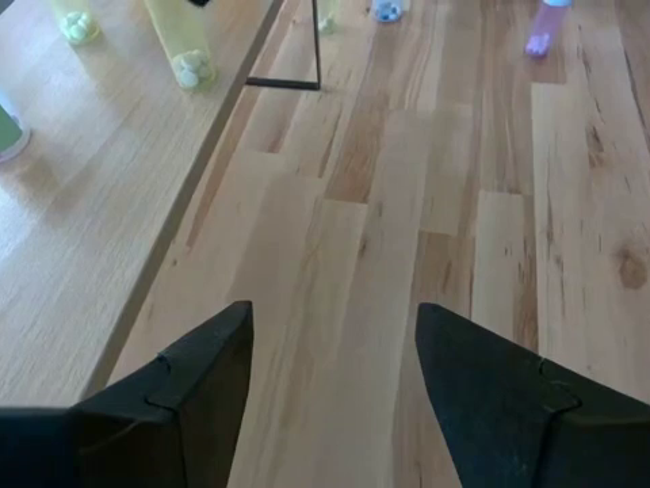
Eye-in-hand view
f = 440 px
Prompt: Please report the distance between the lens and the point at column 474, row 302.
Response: 32.1 centimeters.

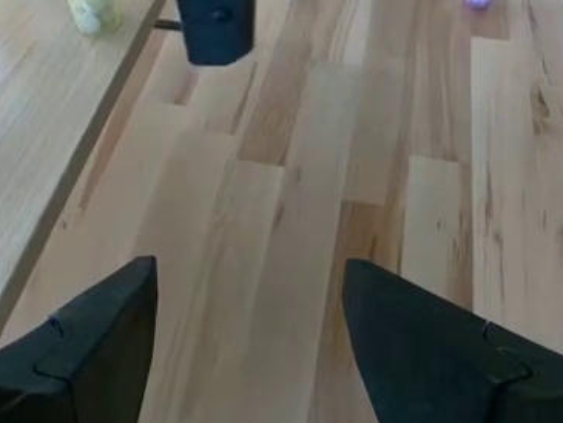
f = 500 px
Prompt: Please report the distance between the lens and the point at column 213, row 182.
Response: 36.7 centimeters.

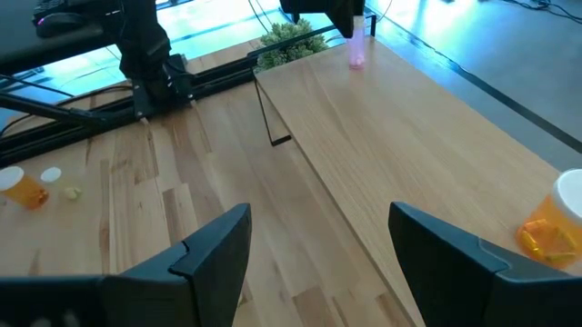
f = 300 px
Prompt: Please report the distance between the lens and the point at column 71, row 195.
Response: 49.8 centimeters.

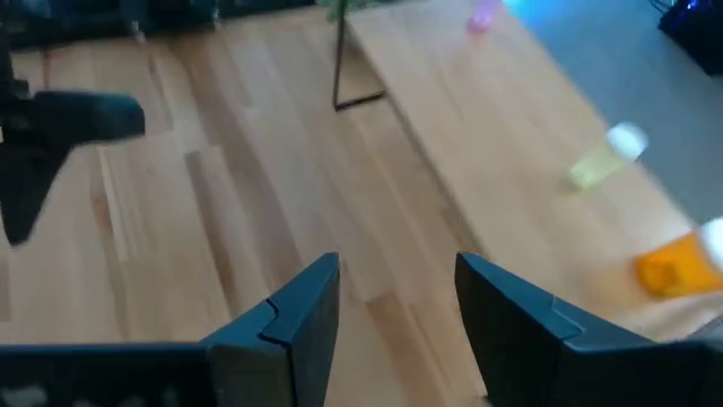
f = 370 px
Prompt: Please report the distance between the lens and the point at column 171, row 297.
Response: 36.7 centimeters.

